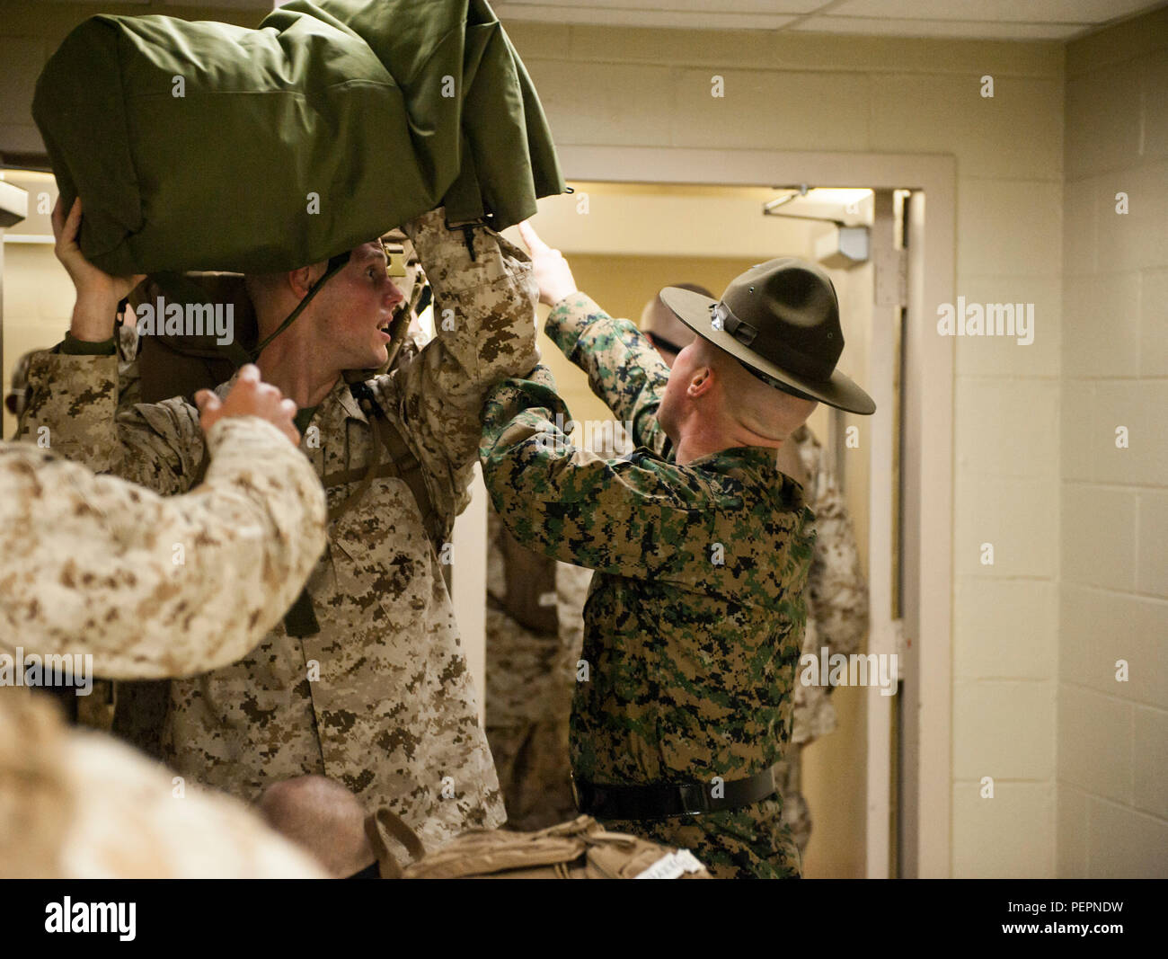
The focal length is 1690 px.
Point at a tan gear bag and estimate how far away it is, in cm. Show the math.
Position in the image: (529, 853)
Edge pixels: (373, 846), (712, 876)
Size in the image = √((712 − 373)² + (876 − 846)²) = 340 px
Real size ≈ 42.6 cm
Depth = focal length × real size / size in the image = 1690 × 42.6 / 340 = 211.7 cm
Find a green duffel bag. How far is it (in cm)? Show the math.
Position in the image: (225, 144)
Edge pixels: (39, 127), (415, 164)
Size in the image = √((415 − 39)² + (164 − 127)²) = 378 px
Real size ≈ 49.8 cm
Depth = focal length × real size / size in the image = 1690 × 49.8 / 378 = 222.7 cm
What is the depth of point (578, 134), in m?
3.71
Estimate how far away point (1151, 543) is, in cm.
361.7
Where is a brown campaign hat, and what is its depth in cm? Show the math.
Position in the image: (779, 330)
Edge pixels: (667, 288), (875, 404)
Size in the image = √((875 − 667)² + (404 − 288)²) = 238 px
Real size ≈ 36.8 cm
Depth = focal length × real size / size in the image = 1690 × 36.8 / 238 = 261.3 cm
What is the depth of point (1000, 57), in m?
3.85
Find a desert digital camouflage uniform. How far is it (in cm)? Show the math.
Position in the image: (361, 573)
Edge pixels: (328, 775), (417, 218)
Size in the image = √((417 − 328)² + (775 − 218)²) = 564 px
Real size ≈ 83.1 cm
Depth = focal length × real size / size in the image = 1690 × 83.1 / 564 = 249.0 cm
